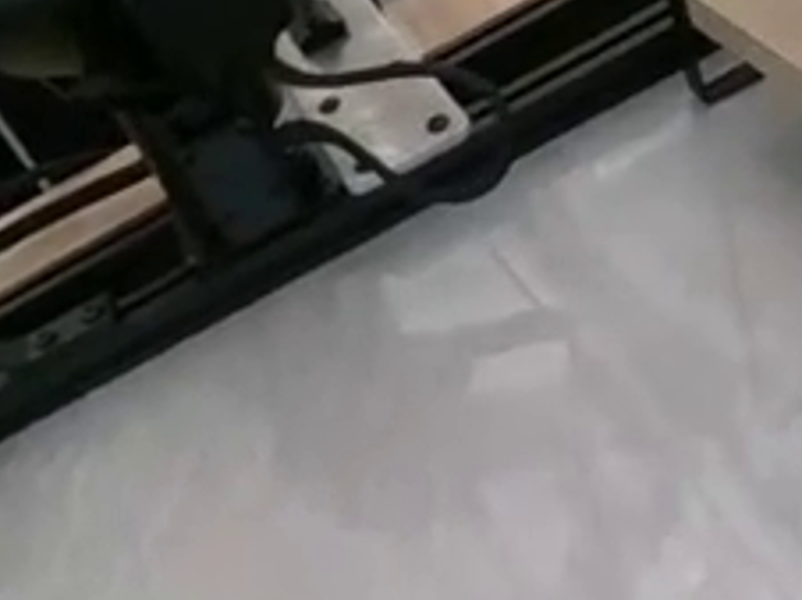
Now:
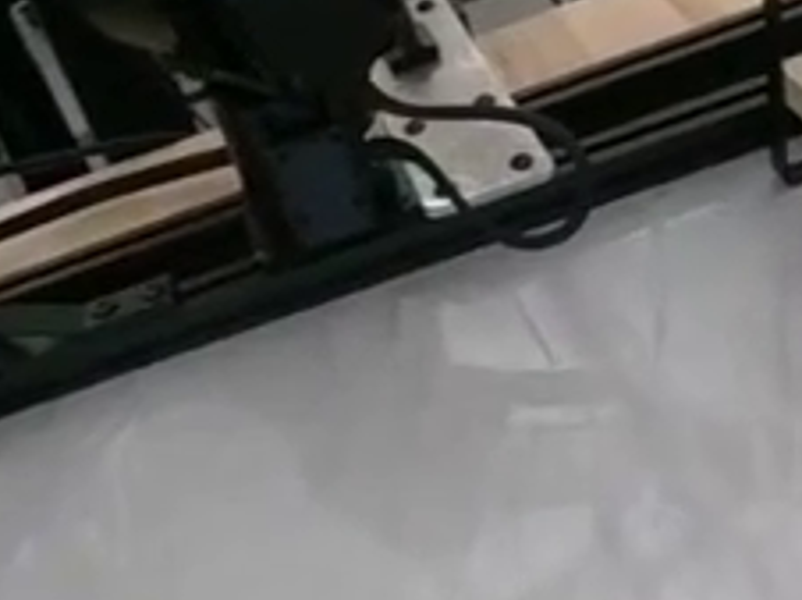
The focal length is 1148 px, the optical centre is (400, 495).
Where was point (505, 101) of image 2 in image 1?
[418, 61]
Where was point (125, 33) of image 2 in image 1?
[20, 66]
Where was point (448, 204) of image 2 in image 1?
[373, 177]
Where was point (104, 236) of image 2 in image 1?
[39, 265]
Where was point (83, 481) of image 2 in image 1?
[50, 511]
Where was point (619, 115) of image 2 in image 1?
[534, 59]
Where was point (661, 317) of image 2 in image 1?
[597, 259]
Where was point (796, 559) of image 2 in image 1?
[754, 482]
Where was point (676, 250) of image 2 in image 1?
[604, 189]
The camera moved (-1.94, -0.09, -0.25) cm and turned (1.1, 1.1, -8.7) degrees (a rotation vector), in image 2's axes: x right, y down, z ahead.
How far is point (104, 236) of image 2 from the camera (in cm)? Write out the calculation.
Match in image 1: (39, 265)
Lens distortion: small
Corrected for the turn = (39, 265) rotated by (-1.1, -1.1, 8.7) degrees = (54, 233)
Parallax in x = 54 - 104 = -50 px
Pixels from centre = 54 - 400 = -346 px
Depth = (focal length * move right - pixels from centre * move ahead) / parallax = (1148 * (-1.94) - (-346) * (-0.25)) / (-50) = (-2227.12 - 86.5) / (-50) = -2313.62 / (-50) = 46.3 cm
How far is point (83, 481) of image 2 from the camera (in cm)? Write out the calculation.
Match in image 1: (50, 511)
Lens distortion: small
Corrected for the turn = (50, 511) rotated by (-1.1, -1.1, 8.7) degrees = (26, 478)
Parallax in x = 26 - 83 = -57 px
Pixels from centre = 26 - 400 = -374 px
Depth = (focal length * move right - pixels from centre * move ahead) / parallax = (1148 * (-1.94) - (-374) * (-0.25)) / (-57) = (-2227.12 - 93.5) / (-57) = -2320.62 / (-57) = 40.7 cm
